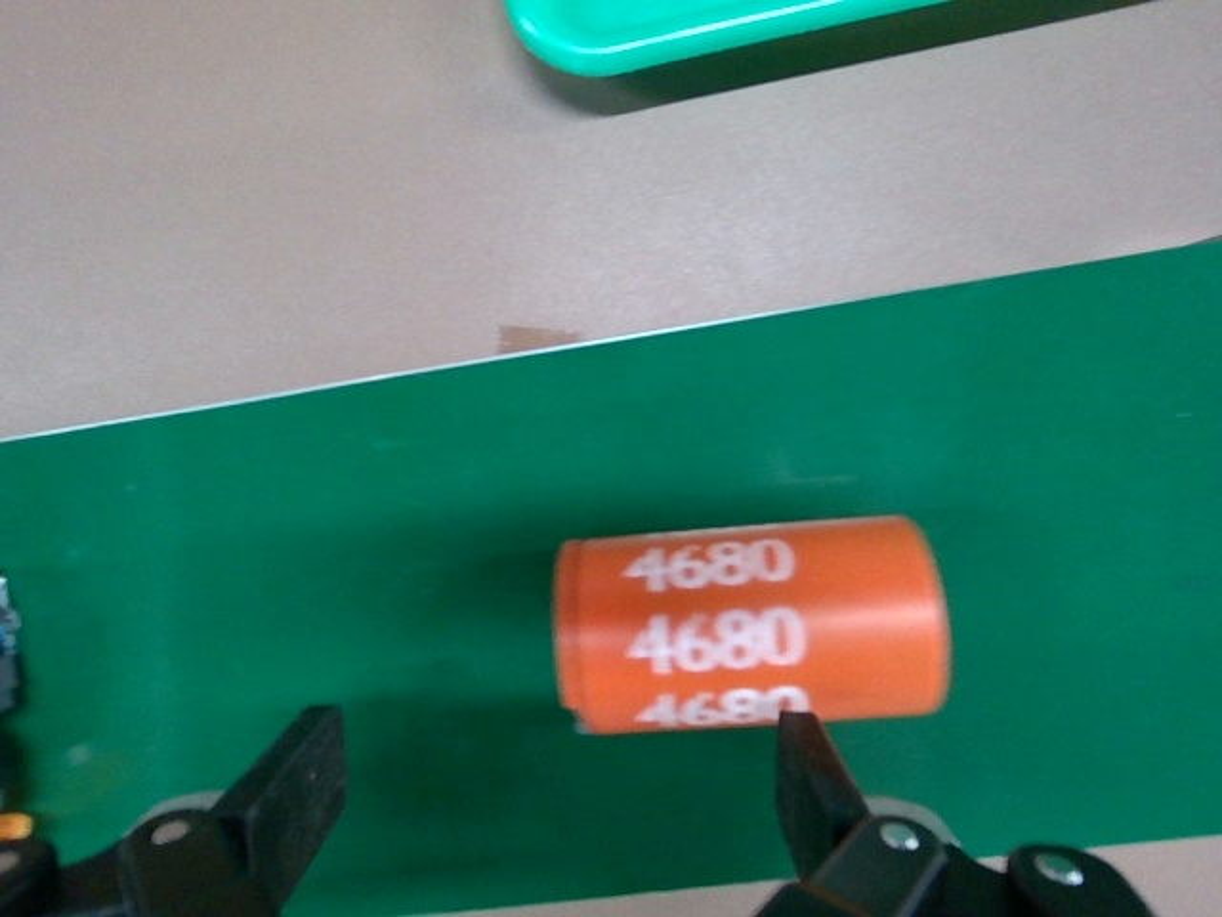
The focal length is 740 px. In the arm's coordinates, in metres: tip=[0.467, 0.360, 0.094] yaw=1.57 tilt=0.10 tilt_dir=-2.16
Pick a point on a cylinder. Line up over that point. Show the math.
Cylinder: at (749, 623)
Spot straight below the gripper: (583, 682)
Gap right in the image ≈ 0.038 m
Gap up in the image ≈ 0.028 m
Image right, in the arm's axes = (cos(yaw), sin(yaw)) = (cos(1.57), sin(1.57)) = (0.001, 1.000)
Image up, in the arm's axes = (-sin(yaw), cos(yaw)) = (-1.000, 0.001)
Move = gap right · image right + gap up · image up = 0.038 · (0.001, 1.000) + 0.028 · (-1.000, 0.001) = (-0.028, 0.038) m
Target = tip + move = (0.467, 0.360) + (-0.028, 0.038) = (0.439, 0.398) m
Distance to move = √((-0.028)² + 0.038²) = 0.047 m
Lined up before moving (within 0.02 m)? 0.047 ≥ 0.02, so no
